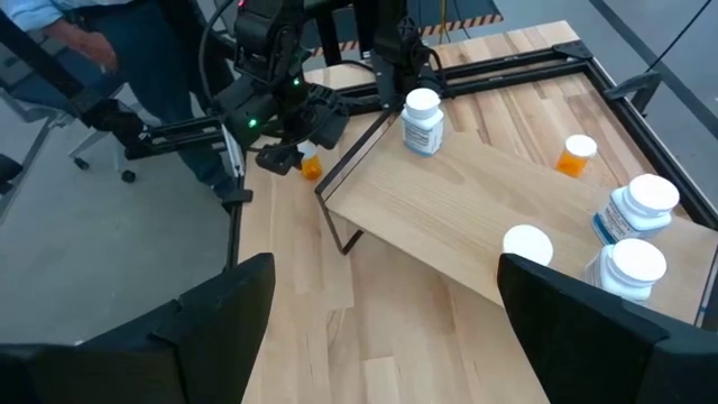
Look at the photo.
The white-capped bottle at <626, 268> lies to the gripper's right.
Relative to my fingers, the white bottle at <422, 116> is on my right.
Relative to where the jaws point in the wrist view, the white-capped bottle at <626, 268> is 103 millimetres down.
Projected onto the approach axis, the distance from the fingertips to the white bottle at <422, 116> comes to 362 millimetres.
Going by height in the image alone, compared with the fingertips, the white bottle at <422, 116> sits higher.
